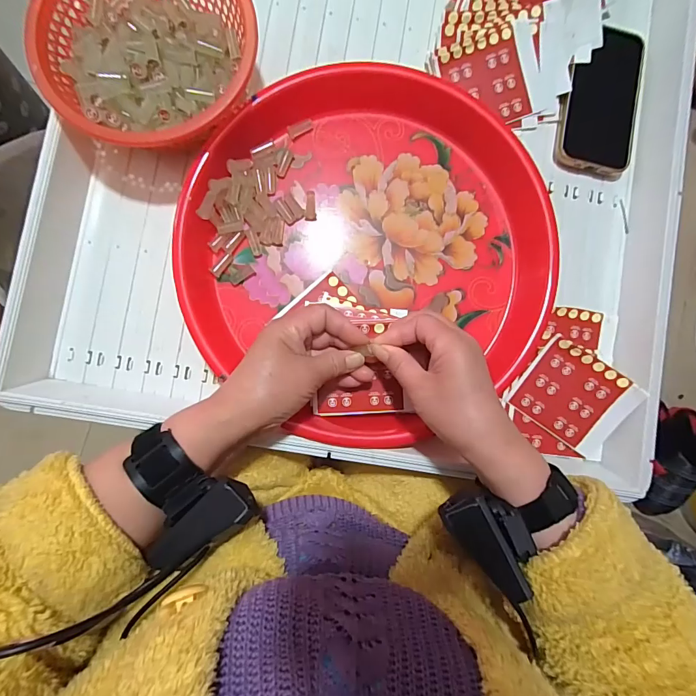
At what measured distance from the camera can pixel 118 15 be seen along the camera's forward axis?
1.140 ft

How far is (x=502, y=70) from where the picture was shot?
39.1 centimetres

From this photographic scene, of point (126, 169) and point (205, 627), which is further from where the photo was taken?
point (126, 169)

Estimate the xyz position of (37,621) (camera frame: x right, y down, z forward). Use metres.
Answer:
(-0.173, 0.152, 0.221)

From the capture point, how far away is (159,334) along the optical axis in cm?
37.6

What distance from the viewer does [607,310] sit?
398 mm

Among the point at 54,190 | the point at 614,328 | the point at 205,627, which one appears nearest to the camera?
the point at 205,627

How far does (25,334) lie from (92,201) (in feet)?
0.452

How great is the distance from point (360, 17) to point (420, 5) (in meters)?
0.063

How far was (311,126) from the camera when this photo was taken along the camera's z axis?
38.2 cm

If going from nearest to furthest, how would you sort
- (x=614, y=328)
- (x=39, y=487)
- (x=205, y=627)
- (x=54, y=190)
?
(x=205, y=627) < (x=39, y=487) < (x=54, y=190) < (x=614, y=328)

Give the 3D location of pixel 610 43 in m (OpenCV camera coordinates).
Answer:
(0.282, -0.327, 0.428)

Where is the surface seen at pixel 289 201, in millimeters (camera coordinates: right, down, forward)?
(-56, -138, 375)

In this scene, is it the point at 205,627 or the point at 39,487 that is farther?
the point at 39,487

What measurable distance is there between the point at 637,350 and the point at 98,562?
1.518 ft

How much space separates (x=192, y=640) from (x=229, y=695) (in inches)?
1.11

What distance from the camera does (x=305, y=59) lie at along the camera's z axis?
0.394 meters

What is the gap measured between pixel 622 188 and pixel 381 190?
0.255 m

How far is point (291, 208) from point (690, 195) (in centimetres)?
119.3

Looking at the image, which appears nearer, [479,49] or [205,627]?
[205,627]

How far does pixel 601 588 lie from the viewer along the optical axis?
0.782ft

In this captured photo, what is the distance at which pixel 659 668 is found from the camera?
0.233 m

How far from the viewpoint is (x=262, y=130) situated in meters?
0.365
